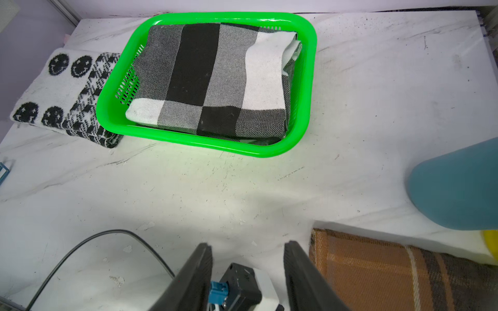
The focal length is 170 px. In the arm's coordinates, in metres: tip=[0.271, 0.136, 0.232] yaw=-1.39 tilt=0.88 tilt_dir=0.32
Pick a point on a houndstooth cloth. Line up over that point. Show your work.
Houndstooth cloth: at (213, 71)
Spot straight below the gripper: (267, 240)
Offset right in the picture ≈ -0.088 m
Offset up in the picture ≈ 0.275 m
Picture right, in the arm's axes = (cos(yaw), sin(yaw)) = (cos(-1.39), sin(-1.39)) = (0.180, -0.984)
Picture up, in the arm's axes = (-sin(yaw), cos(yaw)) = (0.984, 0.180)
Move = offset right × picture right + offset up × picture up = -0.088 × (0.180, -0.984) + 0.275 × (0.984, 0.180) = (0.255, 0.136) m
Target = tip + move = (0.271, 0.136) + (0.255, 0.136) = (0.526, 0.272) m
Length of the move = √(0.255² + 0.136²) = 0.289 m
Lined up to begin with (within 0.02 m)? 0.289 ≥ 0.02, so no
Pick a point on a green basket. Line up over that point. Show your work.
Green basket: at (122, 85)
Spot straight below the gripper: (267, 240)
Offset right in the picture ≈ -0.276 m
Offset up in the picture ≈ 0.261 m
Picture right, in the arm's axes = (cos(yaw), sin(yaw)) = (cos(-1.39), sin(-1.39)) = (0.180, -0.984)
Picture up, in the arm's axes = (-sin(yaw), cos(yaw)) = (0.984, 0.180)
Move = offset right × picture right + offset up × picture up = -0.276 × (0.180, -0.984) + 0.261 × (0.984, 0.180) = (0.207, 0.319) m
Target = tip + move = (0.271, 0.136) + (0.207, 0.319) = (0.478, 0.455) m
Length of the move = √(0.207² + 0.319²) = 0.380 m
Lined up to begin with (within 0.02 m)? 0.380 ≥ 0.02, so no
